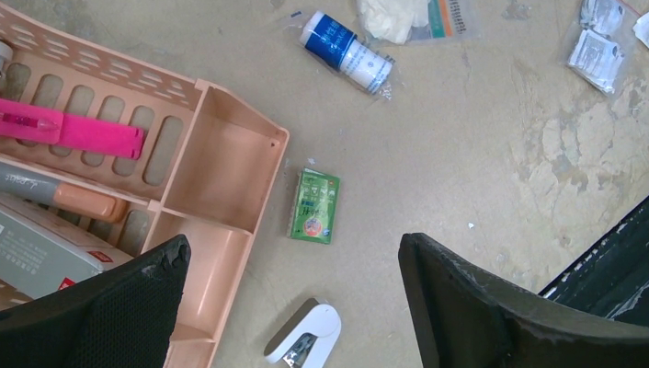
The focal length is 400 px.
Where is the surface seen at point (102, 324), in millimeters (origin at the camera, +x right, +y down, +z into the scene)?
(-50, 32, 89)

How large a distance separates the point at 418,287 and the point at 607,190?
387mm

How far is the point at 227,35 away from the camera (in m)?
0.337

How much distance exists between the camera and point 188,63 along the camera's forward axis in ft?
1.079

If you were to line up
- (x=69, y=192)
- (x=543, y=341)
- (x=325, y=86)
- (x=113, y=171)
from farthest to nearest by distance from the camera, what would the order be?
(x=325, y=86)
(x=113, y=171)
(x=69, y=192)
(x=543, y=341)

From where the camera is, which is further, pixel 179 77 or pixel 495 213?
pixel 495 213

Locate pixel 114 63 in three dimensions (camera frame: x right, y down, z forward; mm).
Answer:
(-139, -80, 258)

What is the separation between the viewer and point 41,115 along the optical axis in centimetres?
27.5

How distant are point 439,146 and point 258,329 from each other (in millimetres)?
231

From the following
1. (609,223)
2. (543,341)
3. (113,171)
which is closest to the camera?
(543,341)

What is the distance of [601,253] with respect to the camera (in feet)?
1.334

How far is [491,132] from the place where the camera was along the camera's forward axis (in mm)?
389

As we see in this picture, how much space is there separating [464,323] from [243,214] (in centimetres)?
24.6

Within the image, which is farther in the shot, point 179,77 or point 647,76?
point 647,76

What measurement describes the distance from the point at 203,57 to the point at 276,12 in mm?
77

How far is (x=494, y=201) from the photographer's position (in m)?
0.386

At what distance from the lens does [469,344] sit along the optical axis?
97mm

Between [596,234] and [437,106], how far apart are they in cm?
21.8

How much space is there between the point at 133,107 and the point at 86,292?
0.257 metres

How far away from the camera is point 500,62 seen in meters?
0.397

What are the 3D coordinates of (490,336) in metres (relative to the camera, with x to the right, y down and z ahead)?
(0.035, 0.032, 0.085)

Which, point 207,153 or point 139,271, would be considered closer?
point 139,271

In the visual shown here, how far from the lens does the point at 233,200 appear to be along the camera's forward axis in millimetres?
327
